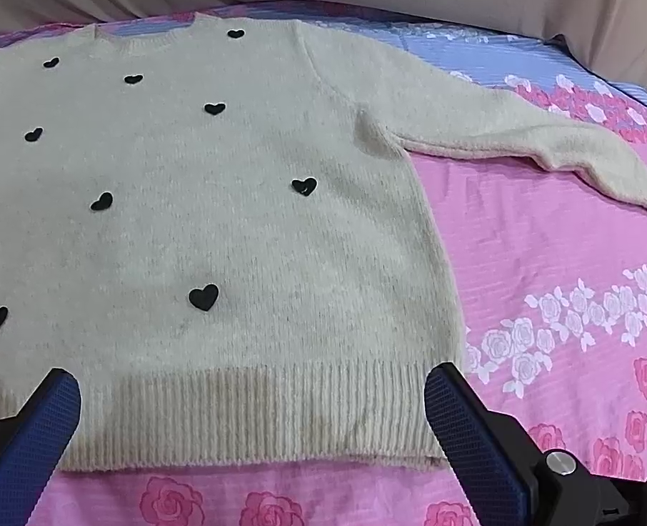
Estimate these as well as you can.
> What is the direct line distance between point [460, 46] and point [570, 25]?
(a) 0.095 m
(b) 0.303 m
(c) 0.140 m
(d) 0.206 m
(d) 0.206 m
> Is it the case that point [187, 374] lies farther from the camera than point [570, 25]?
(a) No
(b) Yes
(a) No
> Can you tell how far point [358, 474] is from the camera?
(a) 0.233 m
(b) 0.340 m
(a) 0.233 m
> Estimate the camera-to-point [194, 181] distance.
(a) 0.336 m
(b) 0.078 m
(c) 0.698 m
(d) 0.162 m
(a) 0.336 m
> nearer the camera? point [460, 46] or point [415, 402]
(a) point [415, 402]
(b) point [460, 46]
(a) point [415, 402]
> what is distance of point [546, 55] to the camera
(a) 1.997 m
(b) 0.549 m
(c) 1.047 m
(b) 0.549 m
